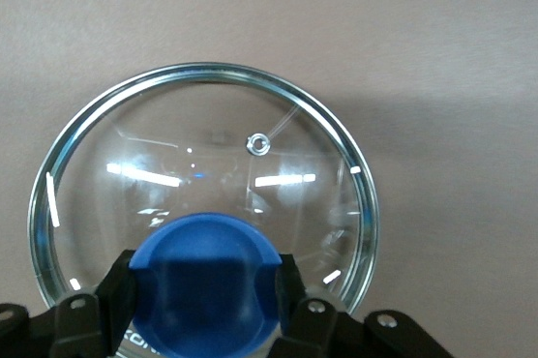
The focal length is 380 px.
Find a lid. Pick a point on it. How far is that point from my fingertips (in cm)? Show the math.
Where the fingertips would meet: at (207, 285), depth ≈ 16.4 cm
Lid: at (188, 138), depth ≈ 18.6 cm
Forward = object depth - fingertip depth = 18.6 - 16.4 = 2.2 cm
Right of the fingertips ≈ -1.1 cm
Down from the fingertips ≈ -6.5 cm
Distance = √(forward² + right² + down²) = √(2.2² + (-1.1)² + (-6.5)²) = 6.9 cm
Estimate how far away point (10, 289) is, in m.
0.21
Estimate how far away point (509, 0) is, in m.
0.19
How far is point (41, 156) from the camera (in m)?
0.20
